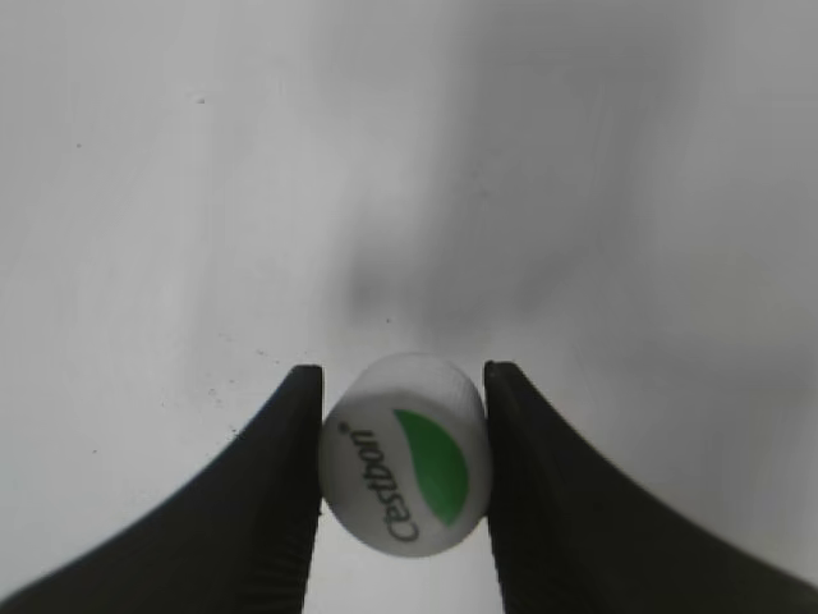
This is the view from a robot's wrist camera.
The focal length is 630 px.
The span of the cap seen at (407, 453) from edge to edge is 2.9 centimeters.
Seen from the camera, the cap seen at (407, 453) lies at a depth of 9.9 centimeters.
